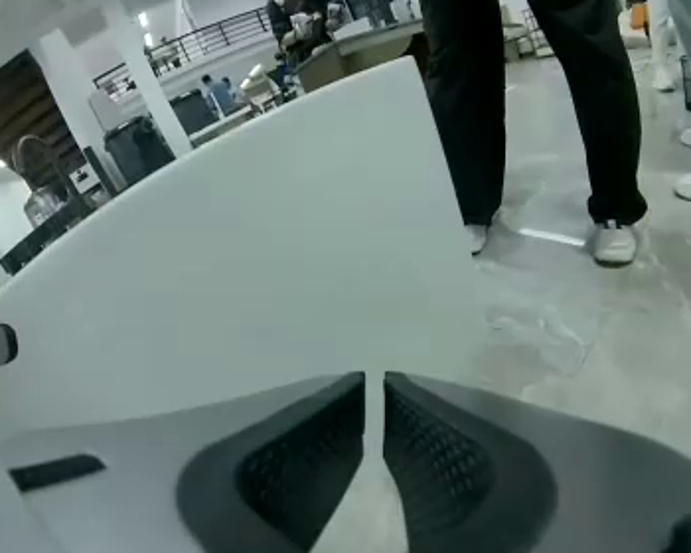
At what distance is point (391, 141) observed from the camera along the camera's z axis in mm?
334

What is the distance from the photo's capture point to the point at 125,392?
277 millimetres

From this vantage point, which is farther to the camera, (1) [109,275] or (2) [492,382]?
(2) [492,382]

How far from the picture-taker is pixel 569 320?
0.544 meters

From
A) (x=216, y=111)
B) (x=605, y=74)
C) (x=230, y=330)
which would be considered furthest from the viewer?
(x=216, y=111)

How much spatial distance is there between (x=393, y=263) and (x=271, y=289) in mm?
167

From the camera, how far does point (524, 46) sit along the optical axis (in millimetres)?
3591

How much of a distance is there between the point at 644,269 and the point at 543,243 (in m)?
0.280

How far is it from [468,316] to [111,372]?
548 millimetres

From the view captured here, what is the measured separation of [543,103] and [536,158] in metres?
1.029

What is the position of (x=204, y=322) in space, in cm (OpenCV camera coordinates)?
(-14.4, 5.0, 29.8)

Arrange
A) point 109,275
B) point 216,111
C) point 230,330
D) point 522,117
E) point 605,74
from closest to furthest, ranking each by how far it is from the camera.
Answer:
point 109,275
point 230,330
point 605,74
point 522,117
point 216,111

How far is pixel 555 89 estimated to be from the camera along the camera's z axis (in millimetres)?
1770

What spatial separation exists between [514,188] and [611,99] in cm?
61.8

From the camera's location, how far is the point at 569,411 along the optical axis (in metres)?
0.427

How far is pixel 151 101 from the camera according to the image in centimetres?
244.3

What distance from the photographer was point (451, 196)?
0.417 meters

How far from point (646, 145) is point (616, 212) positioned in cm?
75.5

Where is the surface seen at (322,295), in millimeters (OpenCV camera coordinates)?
(-27, 23, 360)

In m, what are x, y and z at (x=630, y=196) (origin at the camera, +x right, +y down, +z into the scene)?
(0.660, -0.162, 0.499)

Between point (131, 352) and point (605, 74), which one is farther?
point (605, 74)

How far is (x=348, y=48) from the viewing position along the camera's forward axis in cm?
104.3

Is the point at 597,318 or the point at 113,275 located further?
the point at 597,318
